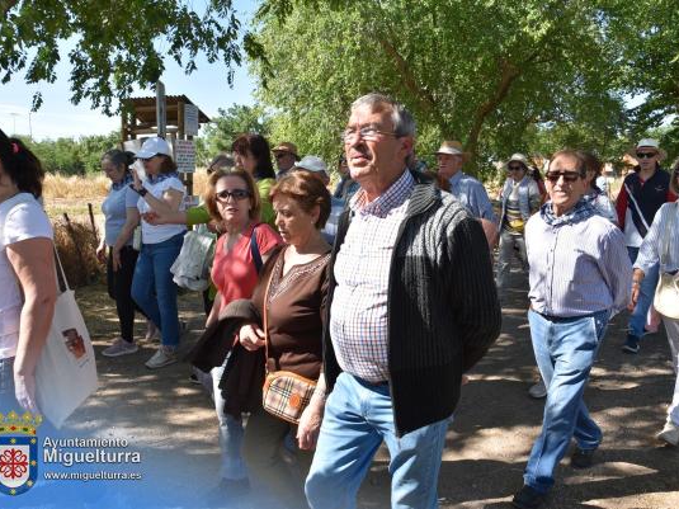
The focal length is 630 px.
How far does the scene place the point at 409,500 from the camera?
219 cm

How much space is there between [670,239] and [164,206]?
3.54 meters

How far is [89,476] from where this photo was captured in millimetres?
3122

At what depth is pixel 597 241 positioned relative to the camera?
3217 mm

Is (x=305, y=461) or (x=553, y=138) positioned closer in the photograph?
(x=305, y=461)

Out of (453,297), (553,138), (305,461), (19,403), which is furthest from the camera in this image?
(553,138)

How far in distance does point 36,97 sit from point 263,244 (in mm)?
6712

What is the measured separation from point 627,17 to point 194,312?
11.9m

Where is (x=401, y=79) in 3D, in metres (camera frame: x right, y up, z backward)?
(1.50, 4.21, -15.08)

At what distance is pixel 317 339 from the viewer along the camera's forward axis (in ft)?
9.06

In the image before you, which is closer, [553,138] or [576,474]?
[576,474]

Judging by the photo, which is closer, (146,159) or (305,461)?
(305,461)

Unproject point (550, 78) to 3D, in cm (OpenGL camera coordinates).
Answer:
(516, 432, -1526)

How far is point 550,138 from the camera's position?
3107 centimetres

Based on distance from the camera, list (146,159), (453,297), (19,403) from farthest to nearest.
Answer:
(146,159), (19,403), (453,297)

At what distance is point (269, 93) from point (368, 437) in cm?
1642

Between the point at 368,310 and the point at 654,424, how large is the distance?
320cm

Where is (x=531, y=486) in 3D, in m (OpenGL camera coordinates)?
(1.00, -1.21, -3.24)

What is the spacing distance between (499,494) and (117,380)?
132 inches

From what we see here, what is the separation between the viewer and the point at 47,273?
246cm

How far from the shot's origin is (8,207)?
8.00ft

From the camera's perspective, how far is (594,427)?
12.3 ft

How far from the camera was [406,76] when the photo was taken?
14.9 meters
